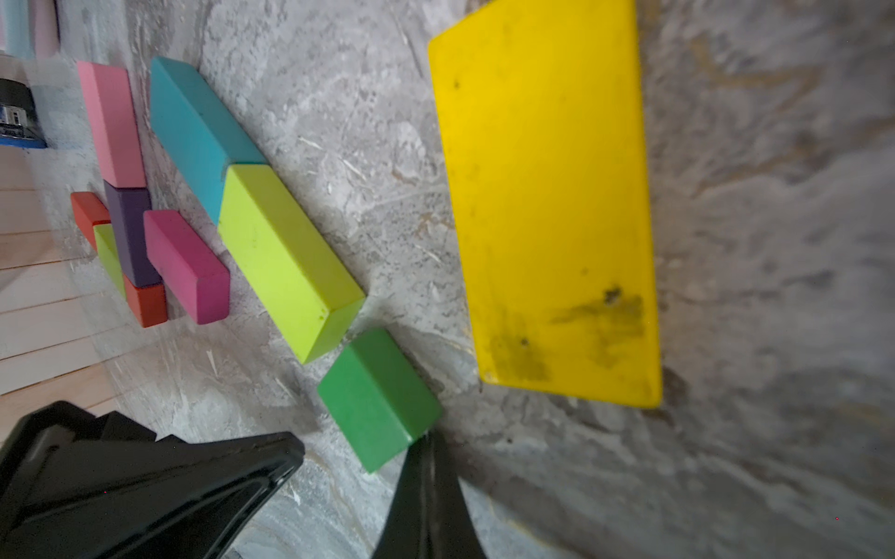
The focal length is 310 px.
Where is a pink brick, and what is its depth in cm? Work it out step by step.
Pixel: (194, 272)
Edge pixels: (147, 211), (226, 316)
Span in the image = sqrt((226 - 147)^2 + (316 - 211)^2) = 131 px
Physical span: about 6.6 cm
Distance from the camera = focal length * physical span / span in the image = 310 * 6.6 / 131 = 15.6 cm
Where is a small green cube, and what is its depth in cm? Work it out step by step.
Pixel: (380, 402)
Edge pixels: (341, 353), (409, 445)
Span in the image = sqrt((409 - 341)^2 + (445 - 353)^2) = 114 px
Physical span: about 3.0 cm
Distance from the camera = focal length * physical span / span in the image = 310 * 3.0 / 114 = 8.2 cm
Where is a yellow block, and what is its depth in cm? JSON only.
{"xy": [536, 66], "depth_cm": 4.6}
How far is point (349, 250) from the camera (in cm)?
10.1
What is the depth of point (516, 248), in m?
0.054
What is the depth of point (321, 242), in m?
0.103
